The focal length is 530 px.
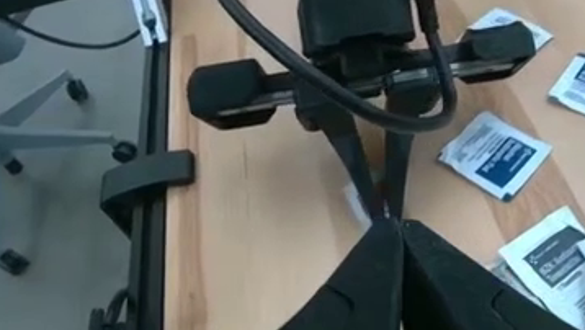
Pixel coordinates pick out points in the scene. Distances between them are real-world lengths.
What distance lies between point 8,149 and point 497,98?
4.943 ft

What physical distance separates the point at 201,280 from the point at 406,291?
0.771ft

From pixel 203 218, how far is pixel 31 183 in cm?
143.7

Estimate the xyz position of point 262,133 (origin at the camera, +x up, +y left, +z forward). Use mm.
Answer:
(22, 19, 363)

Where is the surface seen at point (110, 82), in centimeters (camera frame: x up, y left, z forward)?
(26.5, 57.6, 175.8)

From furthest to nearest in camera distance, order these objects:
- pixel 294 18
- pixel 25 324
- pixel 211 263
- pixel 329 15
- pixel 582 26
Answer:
pixel 25 324
pixel 294 18
pixel 582 26
pixel 211 263
pixel 329 15

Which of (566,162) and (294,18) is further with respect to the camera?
(294,18)

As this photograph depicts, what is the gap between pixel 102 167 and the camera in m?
1.565

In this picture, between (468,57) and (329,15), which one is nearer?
(329,15)

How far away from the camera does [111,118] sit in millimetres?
1646

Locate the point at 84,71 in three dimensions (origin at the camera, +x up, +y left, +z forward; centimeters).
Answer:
(31.2, 68.3, 182.8)

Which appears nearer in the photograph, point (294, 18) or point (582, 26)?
point (582, 26)

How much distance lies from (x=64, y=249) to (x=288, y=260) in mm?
1267

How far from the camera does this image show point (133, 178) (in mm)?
350

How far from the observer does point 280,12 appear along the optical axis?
1.447 feet

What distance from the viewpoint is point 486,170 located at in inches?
11.76

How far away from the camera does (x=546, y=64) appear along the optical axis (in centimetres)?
33.6

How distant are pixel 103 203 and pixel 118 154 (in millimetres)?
1239

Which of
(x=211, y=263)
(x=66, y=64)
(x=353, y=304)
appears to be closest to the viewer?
(x=353, y=304)

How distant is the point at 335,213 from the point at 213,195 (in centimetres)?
8.1

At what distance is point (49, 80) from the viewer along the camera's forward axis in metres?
1.706

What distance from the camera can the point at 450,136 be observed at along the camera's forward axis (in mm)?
320

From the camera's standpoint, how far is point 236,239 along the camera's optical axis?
1.040 ft
